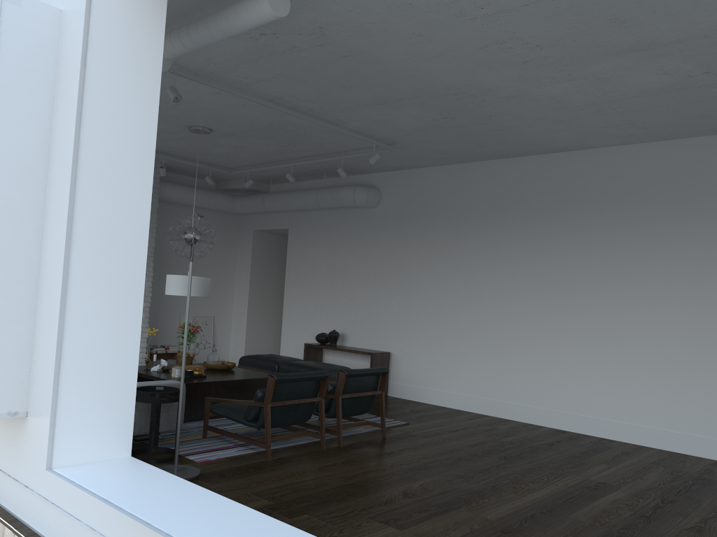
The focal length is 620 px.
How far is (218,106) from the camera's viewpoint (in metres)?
6.38

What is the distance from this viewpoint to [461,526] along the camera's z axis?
3.79 metres

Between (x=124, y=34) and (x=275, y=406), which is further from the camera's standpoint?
(x=275, y=406)

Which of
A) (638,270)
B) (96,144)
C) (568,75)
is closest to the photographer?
(96,144)

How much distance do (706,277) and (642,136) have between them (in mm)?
1584

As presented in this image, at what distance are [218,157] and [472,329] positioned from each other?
4290 millimetres

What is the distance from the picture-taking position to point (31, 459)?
3450mm

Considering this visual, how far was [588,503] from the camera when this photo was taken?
441 centimetres

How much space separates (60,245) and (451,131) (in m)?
4.46

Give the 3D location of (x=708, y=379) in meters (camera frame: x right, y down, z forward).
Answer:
(3.46, 1.10, 6.13)

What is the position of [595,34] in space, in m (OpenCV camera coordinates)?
(1.59, -1.57, 4.17)

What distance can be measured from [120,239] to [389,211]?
652 cm

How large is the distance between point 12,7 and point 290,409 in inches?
137

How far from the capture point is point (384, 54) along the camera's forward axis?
4749mm

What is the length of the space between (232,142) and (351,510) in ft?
17.4

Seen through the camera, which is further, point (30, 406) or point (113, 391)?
point (30, 406)

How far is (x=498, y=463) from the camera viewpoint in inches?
211

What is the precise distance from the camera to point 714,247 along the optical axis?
619 centimetres

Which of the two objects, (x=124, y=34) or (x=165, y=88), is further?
(x=165, y=88)

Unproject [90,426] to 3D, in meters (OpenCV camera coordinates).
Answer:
(-1.13, 0.66, 2.61)

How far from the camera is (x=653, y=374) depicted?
6475 millimetres

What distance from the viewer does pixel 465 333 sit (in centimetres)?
801

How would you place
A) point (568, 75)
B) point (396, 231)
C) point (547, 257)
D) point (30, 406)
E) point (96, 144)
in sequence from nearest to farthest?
point (96, 144) < point (30, 406) < point (568, 75) < point (547, 257) < point (396, 231)
